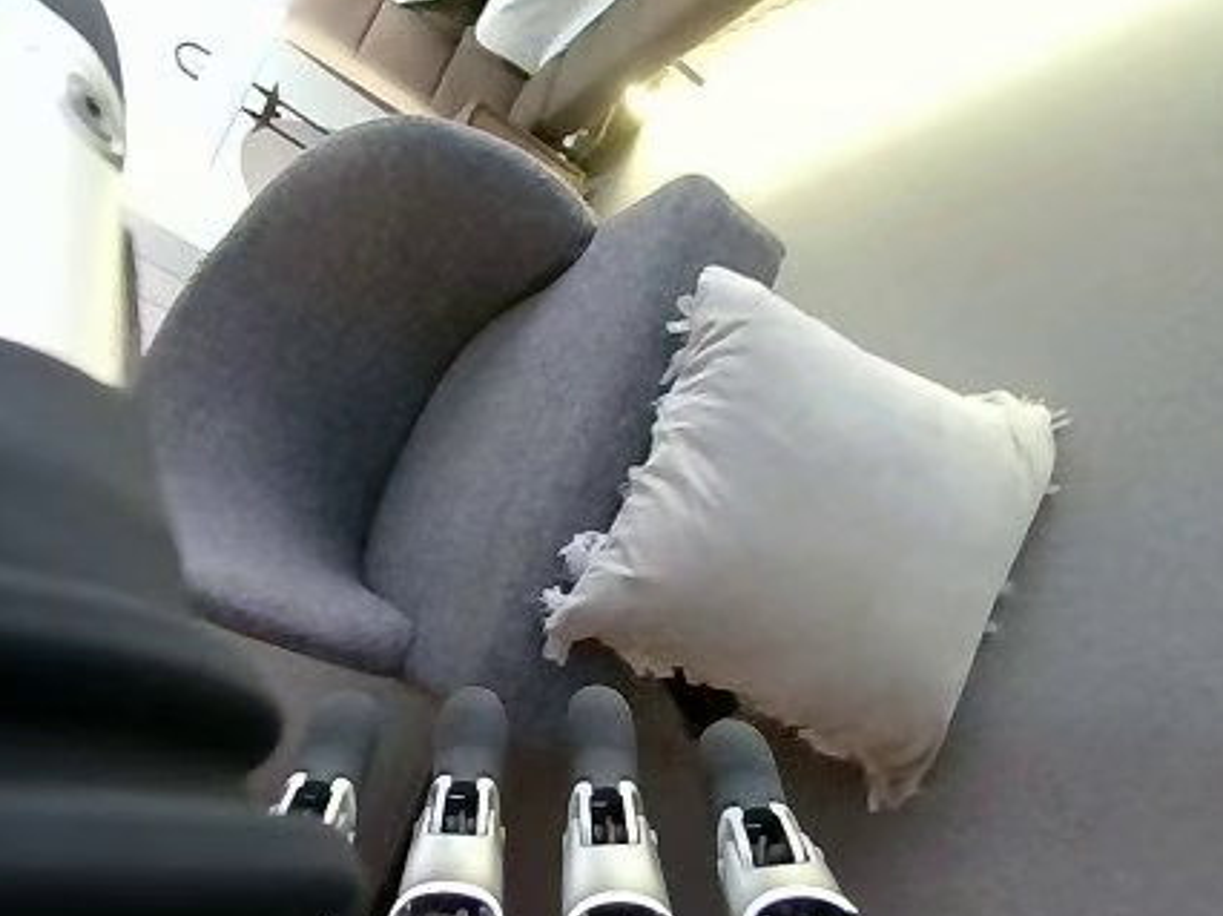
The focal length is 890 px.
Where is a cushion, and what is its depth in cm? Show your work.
Location: (828, 544)
Edges: (634, 465), (994, 623)
Size in pixels = √((994 - 634)² + (623 - 465)²) = 393 px
Real size ≈ 33.7 cm
Depth = focal length · real size / size in pixels = 890 · 33.7 / 393 = 76.3 cm
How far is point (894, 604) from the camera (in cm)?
76.6
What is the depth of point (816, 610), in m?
0.758
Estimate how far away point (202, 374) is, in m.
1.290
